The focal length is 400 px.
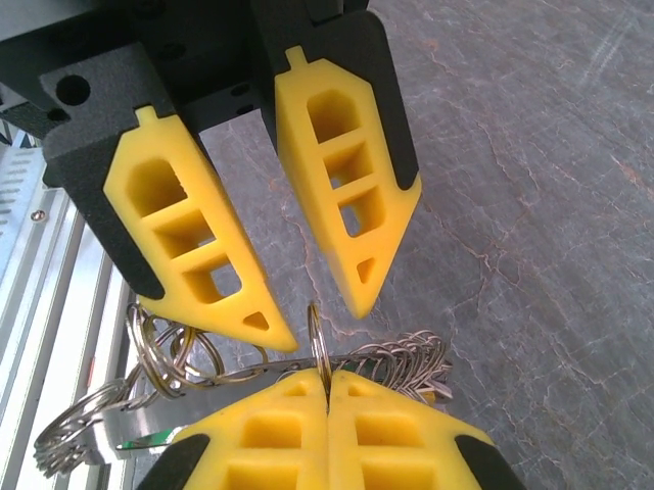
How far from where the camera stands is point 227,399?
12.3 cm

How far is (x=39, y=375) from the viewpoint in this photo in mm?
255

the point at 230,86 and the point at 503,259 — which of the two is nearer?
the point at 230,86

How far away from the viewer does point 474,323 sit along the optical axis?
269mm

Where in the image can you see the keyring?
(318, 342)

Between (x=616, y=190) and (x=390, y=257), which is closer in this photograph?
(x=390, y=257)

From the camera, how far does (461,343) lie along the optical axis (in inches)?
10.31

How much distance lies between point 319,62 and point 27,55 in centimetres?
5.7

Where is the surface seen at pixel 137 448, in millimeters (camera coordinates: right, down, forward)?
(-60, 64, 122)

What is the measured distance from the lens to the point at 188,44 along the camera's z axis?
0.306 ft

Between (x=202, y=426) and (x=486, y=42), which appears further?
(x=486, y=42)

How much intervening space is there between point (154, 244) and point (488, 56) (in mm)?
451

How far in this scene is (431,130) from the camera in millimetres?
369

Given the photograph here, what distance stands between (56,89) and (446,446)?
97 millimetres

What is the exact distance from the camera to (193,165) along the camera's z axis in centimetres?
8.4

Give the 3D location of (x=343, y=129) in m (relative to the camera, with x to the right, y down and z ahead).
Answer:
(0.003, -0.028, 0.101)

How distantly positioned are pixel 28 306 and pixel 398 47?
42.1 centimetres

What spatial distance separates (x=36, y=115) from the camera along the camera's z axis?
0.100 metres
